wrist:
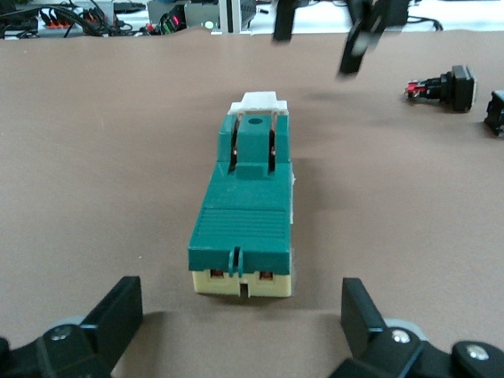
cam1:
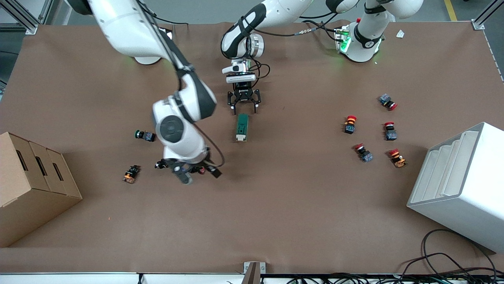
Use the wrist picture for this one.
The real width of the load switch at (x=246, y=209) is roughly 4.4 cm.
